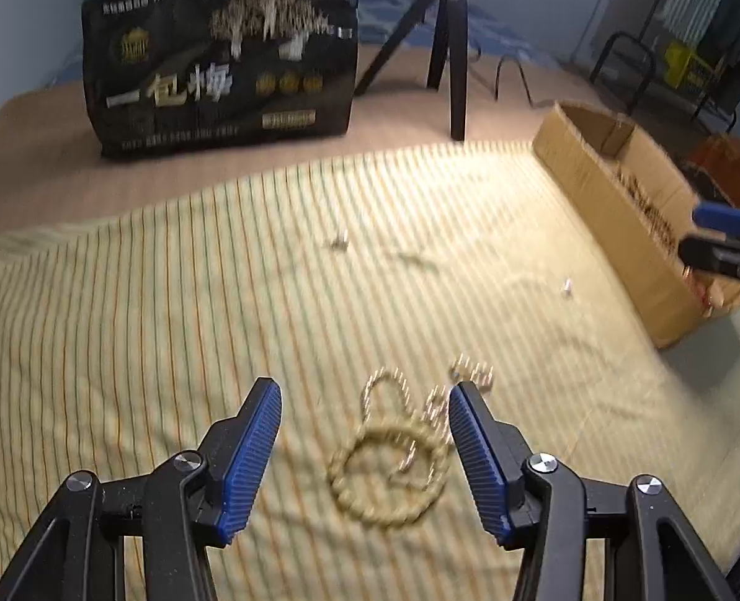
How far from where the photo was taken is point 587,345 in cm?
24.7

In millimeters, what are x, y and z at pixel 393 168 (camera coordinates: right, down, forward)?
(20, -111, 309)

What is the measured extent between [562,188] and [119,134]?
417mm

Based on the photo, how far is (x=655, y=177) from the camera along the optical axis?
1.169 feet

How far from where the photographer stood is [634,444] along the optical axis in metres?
0.211

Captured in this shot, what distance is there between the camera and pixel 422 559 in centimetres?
16.4

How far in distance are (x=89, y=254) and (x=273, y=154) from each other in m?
0.173

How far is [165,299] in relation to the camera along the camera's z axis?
0.693 feet

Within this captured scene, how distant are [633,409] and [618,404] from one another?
17 mm

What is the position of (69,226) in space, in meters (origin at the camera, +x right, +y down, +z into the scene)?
(-0.227, -0.054, 0.219)

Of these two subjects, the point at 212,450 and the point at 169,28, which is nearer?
the point at 212,450

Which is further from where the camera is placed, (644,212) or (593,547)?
(644,212)

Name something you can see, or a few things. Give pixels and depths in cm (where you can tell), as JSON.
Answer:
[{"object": "black printed bag", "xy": [224, 67], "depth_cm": 25.7}, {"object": "ring-light tripod", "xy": [451, 43]}, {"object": "striped yellow cloth", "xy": [113, 334], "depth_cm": 19.1}, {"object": "box", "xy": [628, 210], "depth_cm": 25.6}, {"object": "pale pearl necklace", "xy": [392, 471]}]

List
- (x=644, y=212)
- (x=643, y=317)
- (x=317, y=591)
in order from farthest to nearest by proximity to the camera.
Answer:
(x=644, y=212) > (x=643, y=317) > (x=317, y=591)

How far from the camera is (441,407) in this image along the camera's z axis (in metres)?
0.208

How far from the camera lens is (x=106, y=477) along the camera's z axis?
152 millimetres

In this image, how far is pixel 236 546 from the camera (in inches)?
5.99

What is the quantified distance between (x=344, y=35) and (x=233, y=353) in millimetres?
264
